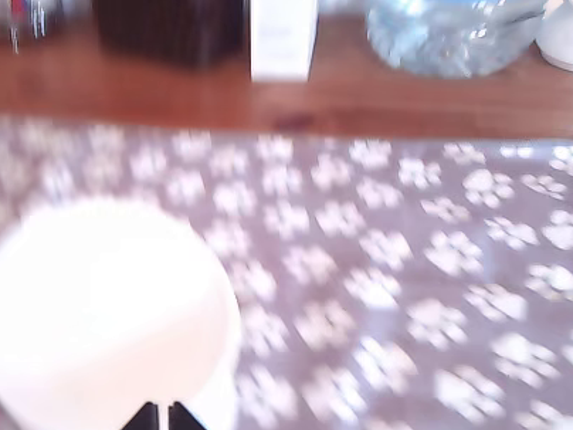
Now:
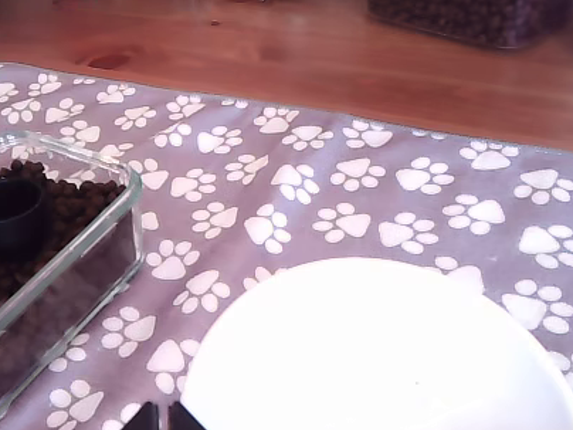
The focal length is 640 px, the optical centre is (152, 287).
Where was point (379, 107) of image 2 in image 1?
[114, 117]
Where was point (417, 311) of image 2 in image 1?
[125, 236]
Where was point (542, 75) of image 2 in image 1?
[226, 83]
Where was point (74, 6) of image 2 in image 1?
out of view
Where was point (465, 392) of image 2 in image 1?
[165, 284]
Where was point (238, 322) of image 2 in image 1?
[2, 260]
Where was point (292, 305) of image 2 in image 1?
[41, 244]
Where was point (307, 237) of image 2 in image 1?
hidden
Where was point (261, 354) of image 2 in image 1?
[24, 281]
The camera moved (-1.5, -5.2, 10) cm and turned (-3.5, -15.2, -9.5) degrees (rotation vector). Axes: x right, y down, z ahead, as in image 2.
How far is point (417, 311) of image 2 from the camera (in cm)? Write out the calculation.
Match in image 1: (125, 236)
Lens distortion: small
Without the rotation = (125, 236) rotated by (3.5, 15.2, 9.5) degrees = (309, 205)
Shift in x = 309 - 417 = -108 px
Pixels from centre = 309 - 152 = 157 px
Depth = (focal length × move right - pixels from centre × move ahead) / shift = (640 × (-1.5) - 157 × 10) / (-108) = (-960 - 1570) / (-108) = -2530 / (-108) = 23.4 cm
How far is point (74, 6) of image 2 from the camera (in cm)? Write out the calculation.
Match in image 1: out of view, so can't triangulate
Estimated depth ≈ 68.3 cm
